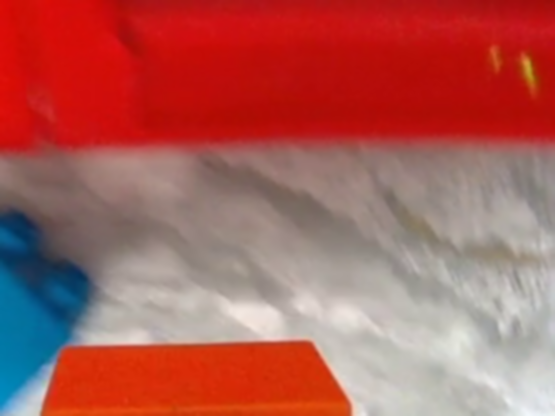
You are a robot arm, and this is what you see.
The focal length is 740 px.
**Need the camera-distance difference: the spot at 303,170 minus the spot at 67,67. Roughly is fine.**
Depth difference is 55 millimetres.

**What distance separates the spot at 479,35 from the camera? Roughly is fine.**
Roughly 120 millimetres.

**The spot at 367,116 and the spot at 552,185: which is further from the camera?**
The spot at 552,185 is the farther one.

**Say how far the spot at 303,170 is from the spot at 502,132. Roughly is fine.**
~45 millimetres

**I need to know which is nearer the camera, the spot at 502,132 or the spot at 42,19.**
The spot at 42,19, by the look of it.

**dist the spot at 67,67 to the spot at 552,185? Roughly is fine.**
approx 112 millimetres

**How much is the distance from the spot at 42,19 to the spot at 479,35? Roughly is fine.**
Roughly 66 millimetres.

